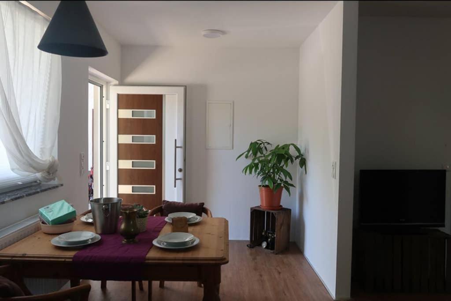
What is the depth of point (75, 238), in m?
1.824
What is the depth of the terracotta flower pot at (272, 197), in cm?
383.2
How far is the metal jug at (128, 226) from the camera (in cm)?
179.1
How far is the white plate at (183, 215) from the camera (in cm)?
242.6
